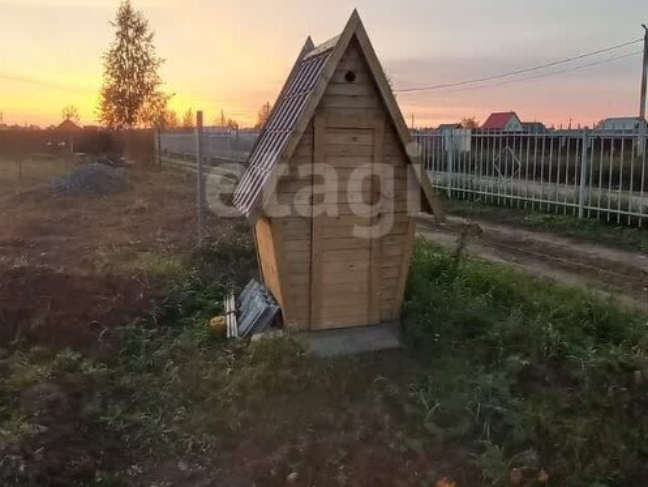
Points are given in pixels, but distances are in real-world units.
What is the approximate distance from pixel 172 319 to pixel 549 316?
3.13 metres

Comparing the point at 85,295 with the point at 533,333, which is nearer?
the point at 533,333

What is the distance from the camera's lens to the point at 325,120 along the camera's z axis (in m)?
5.02

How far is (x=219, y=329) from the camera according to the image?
5.57 meters

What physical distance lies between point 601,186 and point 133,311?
9.86 metres

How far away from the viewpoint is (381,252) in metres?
5.38

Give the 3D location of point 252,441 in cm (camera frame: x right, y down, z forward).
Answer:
(-40, 110, 396)

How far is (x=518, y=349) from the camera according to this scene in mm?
4876

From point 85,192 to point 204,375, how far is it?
14.1 metres

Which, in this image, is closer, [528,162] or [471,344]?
[471,344]

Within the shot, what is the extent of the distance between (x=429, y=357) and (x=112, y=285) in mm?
3185

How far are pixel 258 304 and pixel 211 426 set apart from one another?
4.76 feet

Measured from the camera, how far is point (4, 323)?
19.4ft

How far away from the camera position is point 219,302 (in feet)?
21.1

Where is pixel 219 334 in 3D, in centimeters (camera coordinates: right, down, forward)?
(-81, 71, 556)

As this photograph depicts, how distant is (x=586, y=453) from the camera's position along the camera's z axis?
3.54 meters

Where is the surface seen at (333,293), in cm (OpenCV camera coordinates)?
(7, 37, 528)

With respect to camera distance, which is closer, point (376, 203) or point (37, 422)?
point (37, 422)

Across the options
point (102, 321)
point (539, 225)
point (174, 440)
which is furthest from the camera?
point (539, 225)

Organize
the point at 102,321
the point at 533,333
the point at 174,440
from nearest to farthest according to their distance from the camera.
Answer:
the point at 174,440
the point at 533,333
the point at 102,321

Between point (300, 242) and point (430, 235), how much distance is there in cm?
673

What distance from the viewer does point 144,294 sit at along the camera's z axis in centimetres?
652

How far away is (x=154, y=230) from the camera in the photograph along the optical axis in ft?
36.7
